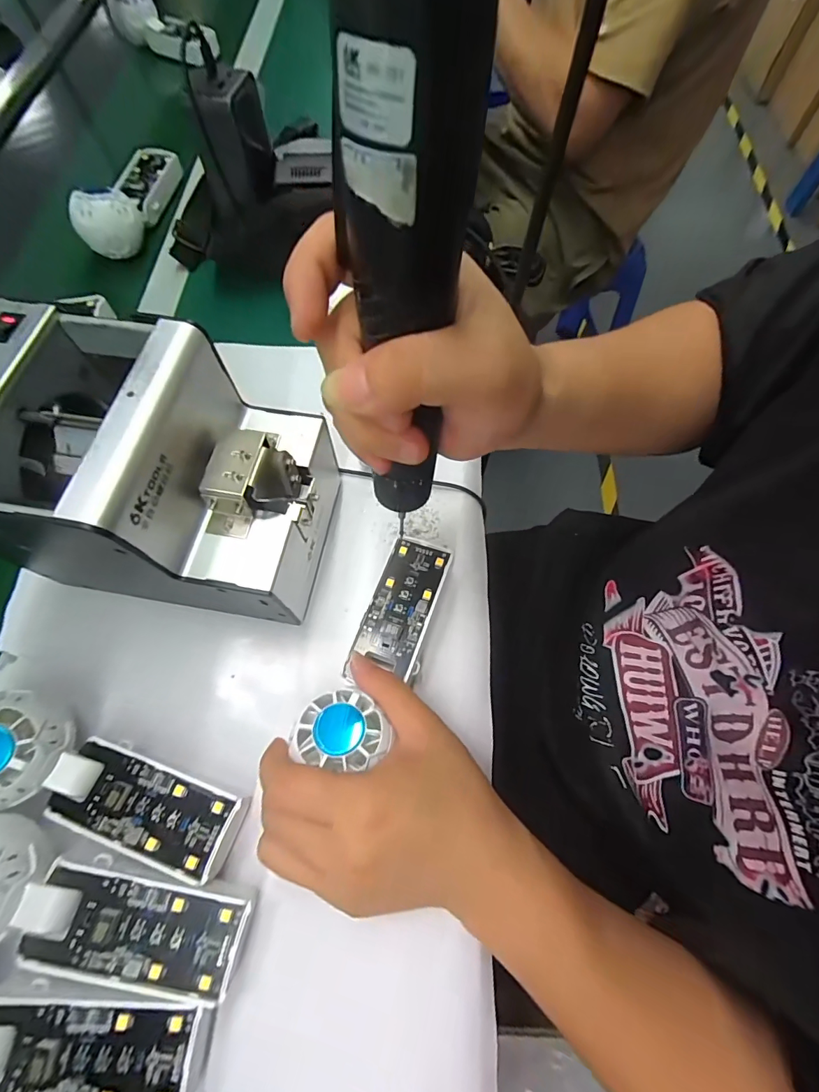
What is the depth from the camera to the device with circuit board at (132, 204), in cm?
49.7
